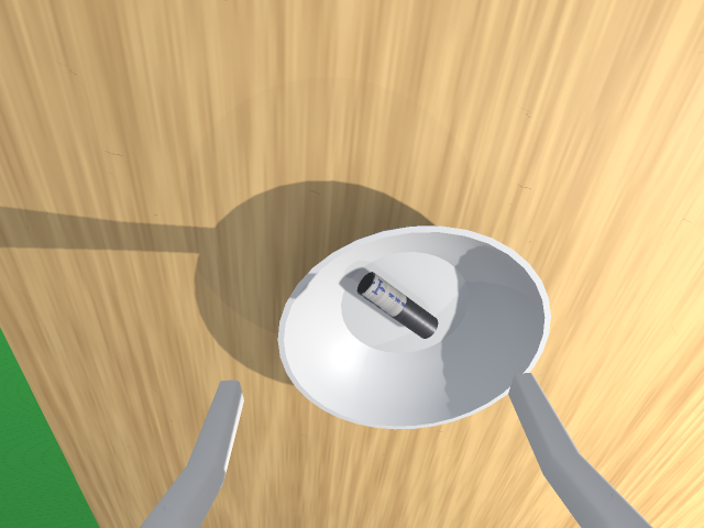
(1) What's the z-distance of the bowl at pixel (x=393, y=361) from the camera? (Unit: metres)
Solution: 0.252 m
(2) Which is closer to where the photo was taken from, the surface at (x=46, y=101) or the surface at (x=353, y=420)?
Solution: the surface at (x=46, y=101)
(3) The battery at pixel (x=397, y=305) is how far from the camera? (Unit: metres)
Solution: 0.215 m
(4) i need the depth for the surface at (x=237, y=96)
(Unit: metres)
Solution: 0.173 m
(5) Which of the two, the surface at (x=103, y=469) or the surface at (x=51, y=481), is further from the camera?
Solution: the surface at (x=51, y=481)
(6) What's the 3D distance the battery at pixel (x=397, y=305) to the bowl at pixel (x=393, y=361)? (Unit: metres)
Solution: 0.054 m
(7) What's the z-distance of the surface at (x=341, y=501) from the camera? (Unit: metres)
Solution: 0.354 m
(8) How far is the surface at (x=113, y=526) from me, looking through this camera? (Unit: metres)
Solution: 0.368 m
